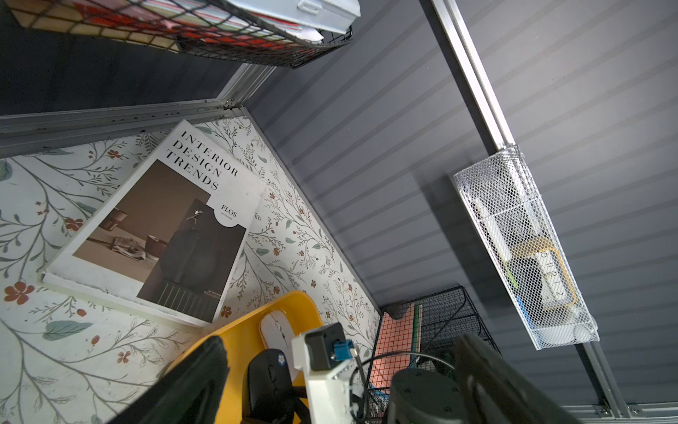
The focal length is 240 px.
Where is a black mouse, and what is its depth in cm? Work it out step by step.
Location: (269, 380)
Opposite edges: (247, 388), (292, 385)
Span in the image = √((292 - 247)² + (388 - 385)²) = 45 px
Physical span ≈ 5.2 cm
Depth = focal length × physical span / span in the image = 240 × 5.2 / 45 = 27.7 cm
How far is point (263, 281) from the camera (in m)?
0.450
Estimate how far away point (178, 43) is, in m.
0.155
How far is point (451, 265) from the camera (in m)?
0.637
